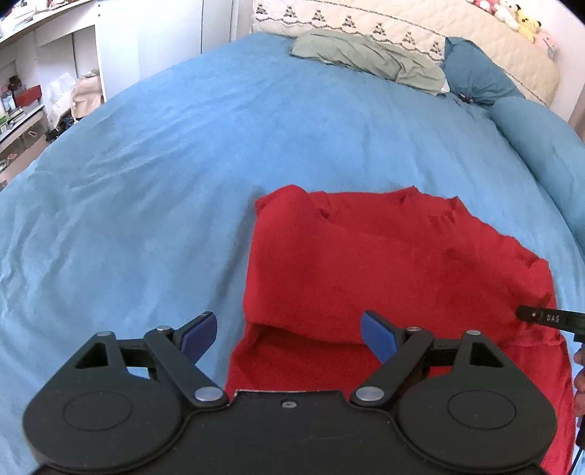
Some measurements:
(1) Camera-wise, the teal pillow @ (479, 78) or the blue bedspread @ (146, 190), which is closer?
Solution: The blue bedspread is in front.
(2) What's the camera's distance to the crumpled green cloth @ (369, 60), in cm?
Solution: I'd say 79.1 cm.
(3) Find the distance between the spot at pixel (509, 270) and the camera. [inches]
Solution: About 11.5 in from the camera.
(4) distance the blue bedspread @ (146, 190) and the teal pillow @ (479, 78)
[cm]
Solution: Roughly 140.0 cm in a straight line.
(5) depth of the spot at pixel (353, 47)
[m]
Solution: About 0.786 m.
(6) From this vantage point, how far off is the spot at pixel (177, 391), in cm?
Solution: Roughly 6.2 cm from the viewpoint.
